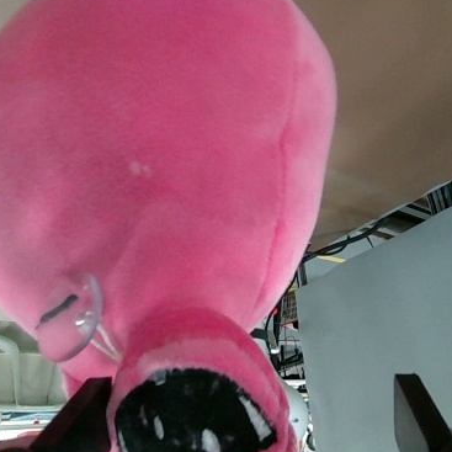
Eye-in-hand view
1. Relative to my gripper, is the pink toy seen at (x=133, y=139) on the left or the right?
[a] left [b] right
[a]
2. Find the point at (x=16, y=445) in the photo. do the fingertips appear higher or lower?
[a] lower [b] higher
[b]
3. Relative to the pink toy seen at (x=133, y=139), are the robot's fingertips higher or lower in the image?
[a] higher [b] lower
[b]
